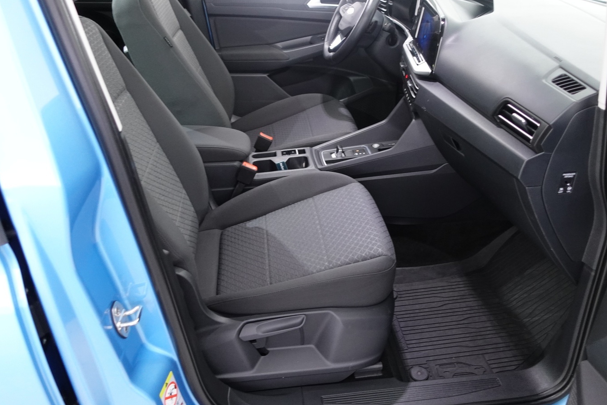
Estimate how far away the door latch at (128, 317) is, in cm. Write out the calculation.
Edges: (120, 303), (121, 336)
Real span: about 5.0 cm
Span in pixels = sqrt((121 - 120)^2 + (336 - 303)^2) = 33 px
Focal length: about 490 px
Distance from the camera = focal length * real span / span in pixels = 490 * 5.0 / 33 = 74.2 cm
